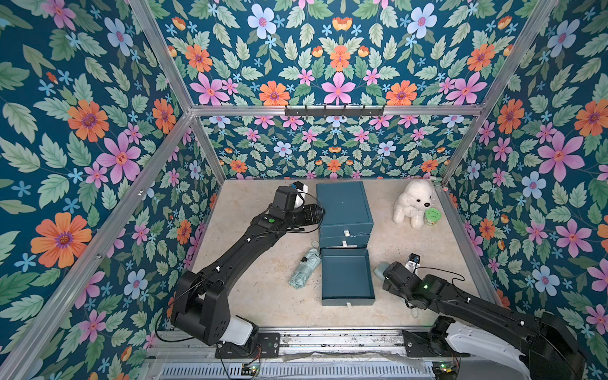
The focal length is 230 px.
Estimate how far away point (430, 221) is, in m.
1.030
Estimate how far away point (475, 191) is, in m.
1.027
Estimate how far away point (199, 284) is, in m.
0.459
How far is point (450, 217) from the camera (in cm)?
111.5
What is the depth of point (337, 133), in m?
1.056
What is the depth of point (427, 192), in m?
0.935
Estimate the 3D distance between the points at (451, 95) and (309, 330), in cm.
103.1
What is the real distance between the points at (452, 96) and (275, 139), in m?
0.759
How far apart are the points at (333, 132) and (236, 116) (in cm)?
42.3
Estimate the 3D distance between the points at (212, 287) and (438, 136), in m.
1.074
